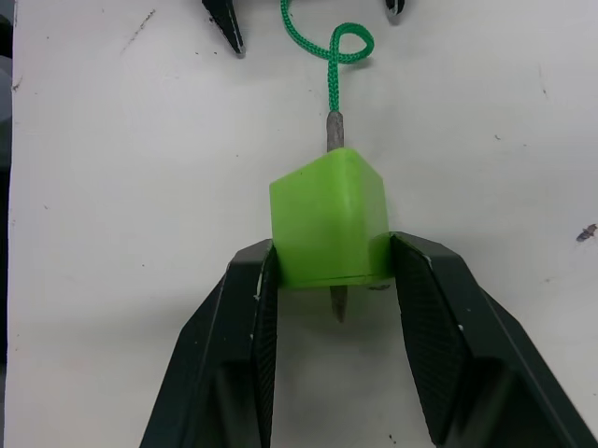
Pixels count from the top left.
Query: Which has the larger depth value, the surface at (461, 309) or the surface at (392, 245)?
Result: Looks like the surface at (392, 245).
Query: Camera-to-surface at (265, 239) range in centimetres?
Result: The surface at (265, 239) sits about 9.9 centimetres away.
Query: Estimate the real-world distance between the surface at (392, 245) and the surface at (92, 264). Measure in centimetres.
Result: It comes to 8.5 centimetres.
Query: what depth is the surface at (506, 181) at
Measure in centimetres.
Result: Close to 10.8 centimetres.
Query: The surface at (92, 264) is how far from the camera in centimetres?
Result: It's about 10.6 centimetres away.
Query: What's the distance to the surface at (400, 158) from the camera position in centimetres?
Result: 11.0 centimetres from the camera.
